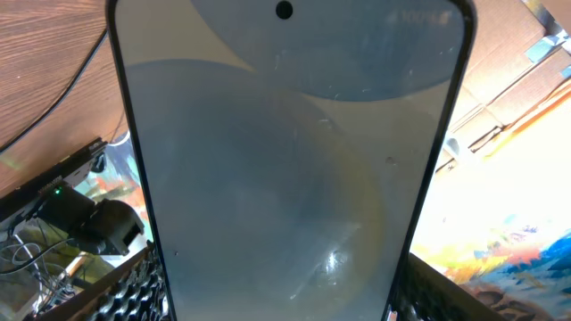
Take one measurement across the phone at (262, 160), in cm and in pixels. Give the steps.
Real size ≈ 7.5 cm
Endpoints: (136, 160), (435, 160)
Size in the image = 435 − 136 = 299 px
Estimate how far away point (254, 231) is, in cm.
8.0
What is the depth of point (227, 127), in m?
0.069
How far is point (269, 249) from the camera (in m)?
0.082
